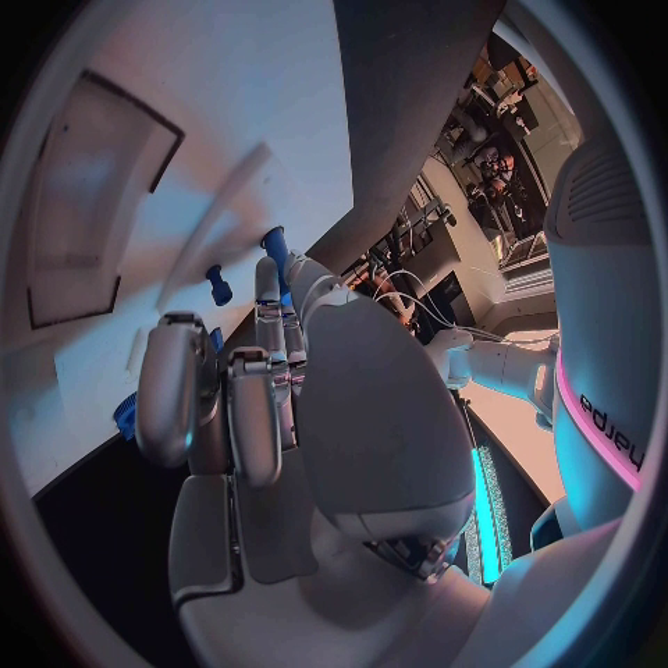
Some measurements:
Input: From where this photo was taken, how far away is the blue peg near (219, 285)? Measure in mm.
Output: 109
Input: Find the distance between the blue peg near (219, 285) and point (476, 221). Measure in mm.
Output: 3454
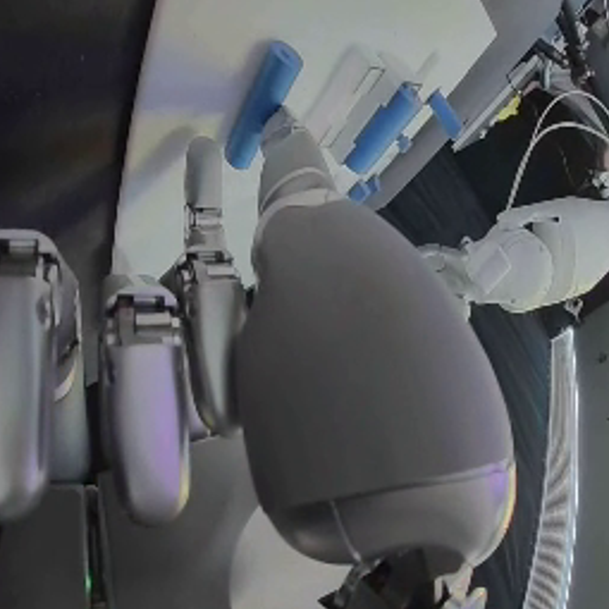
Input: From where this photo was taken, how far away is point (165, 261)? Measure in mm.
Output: 197
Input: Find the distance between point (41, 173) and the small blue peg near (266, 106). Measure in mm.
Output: 89
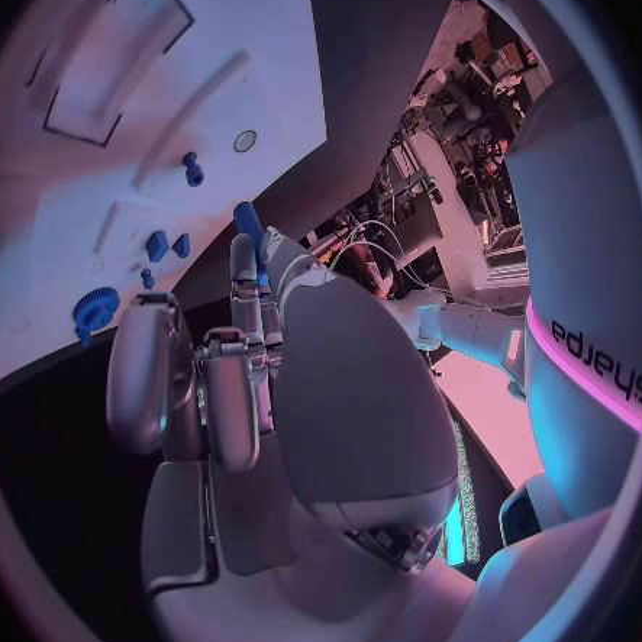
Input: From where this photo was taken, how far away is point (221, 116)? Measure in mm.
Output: 96
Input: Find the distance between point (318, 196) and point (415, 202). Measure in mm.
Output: 1259
